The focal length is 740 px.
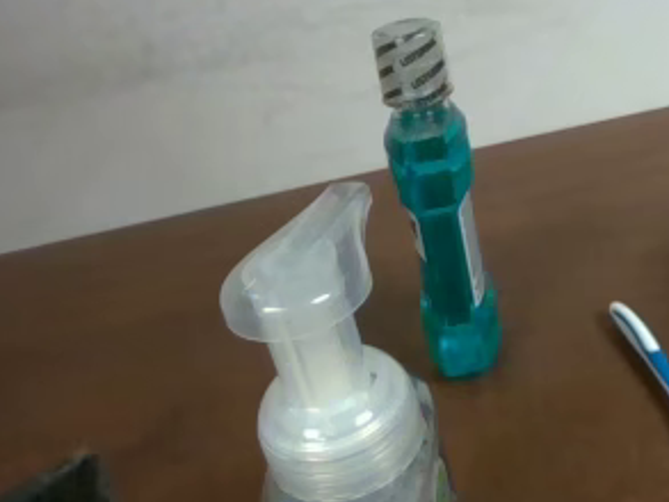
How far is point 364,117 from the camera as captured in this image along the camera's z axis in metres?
0.618

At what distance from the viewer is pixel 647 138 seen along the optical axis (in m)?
0.559

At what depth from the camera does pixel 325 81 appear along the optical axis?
23.72 inches

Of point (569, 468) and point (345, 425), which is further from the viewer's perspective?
point (569, 468)

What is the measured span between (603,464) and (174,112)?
44.2cm

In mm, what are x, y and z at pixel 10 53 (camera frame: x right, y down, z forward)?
(-235, -147, 596)

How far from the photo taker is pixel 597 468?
30.4 centimetres

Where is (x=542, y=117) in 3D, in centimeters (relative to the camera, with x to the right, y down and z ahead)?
(17.8, -11.5, 61.5)

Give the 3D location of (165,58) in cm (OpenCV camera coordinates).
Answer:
(-12.6, -14.8, 59.6)

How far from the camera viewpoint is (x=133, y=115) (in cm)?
61.9

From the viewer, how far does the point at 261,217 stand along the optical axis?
24.05 inches

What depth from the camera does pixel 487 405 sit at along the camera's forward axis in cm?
35.6

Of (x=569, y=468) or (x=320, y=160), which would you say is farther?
(x=320, y=160)

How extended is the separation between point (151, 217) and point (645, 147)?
0.412 m

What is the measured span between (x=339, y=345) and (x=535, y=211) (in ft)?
1.178

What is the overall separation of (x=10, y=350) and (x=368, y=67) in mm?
322

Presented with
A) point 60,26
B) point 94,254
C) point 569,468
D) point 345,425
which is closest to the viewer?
point 345,425

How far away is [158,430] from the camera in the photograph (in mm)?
411

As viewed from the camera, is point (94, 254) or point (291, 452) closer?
point (291, 452)

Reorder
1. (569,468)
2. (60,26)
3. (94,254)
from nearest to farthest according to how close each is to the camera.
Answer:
(569,468) < (60,26) < (94,254)

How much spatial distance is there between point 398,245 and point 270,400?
0.336 m

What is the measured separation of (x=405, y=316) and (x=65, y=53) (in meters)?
0.342

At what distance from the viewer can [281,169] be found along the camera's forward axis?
2.106 ft
